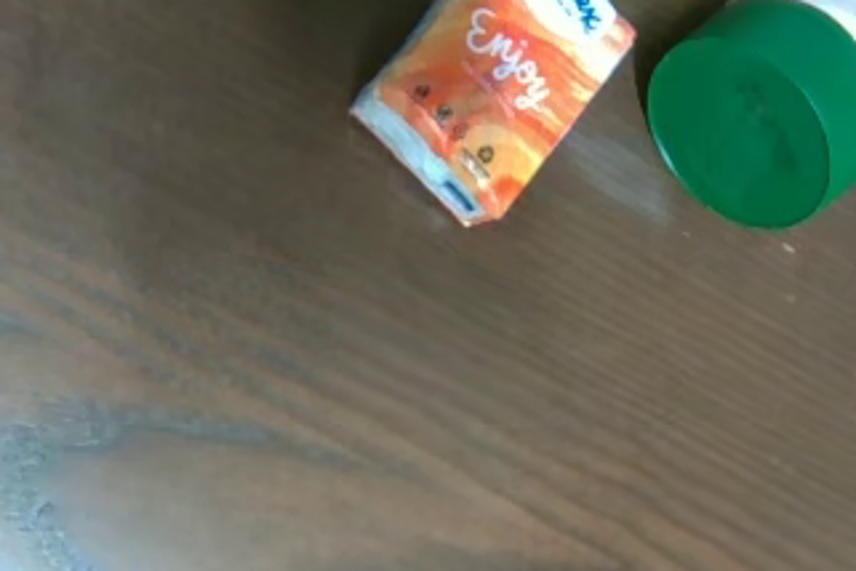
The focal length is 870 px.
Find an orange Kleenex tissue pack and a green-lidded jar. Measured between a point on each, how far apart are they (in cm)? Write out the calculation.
Orange Kleenex tissue pack: pixel (476, 100), depth: about 23.8 cm
Green-lidded jar: pixel (796, 89), depth: about 23.3 cm
Difference across the image: about 8.6 cm
Depth difference = 23.8 - 23.3 = 0.5 cm
Distance = sqrt(difference across the image^2 + depth difference^2) = sqrt(8.6^2 + 0.5^2) = 8.6 cm
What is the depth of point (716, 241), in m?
0.299
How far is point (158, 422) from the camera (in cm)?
24.8
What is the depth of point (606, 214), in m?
0.286
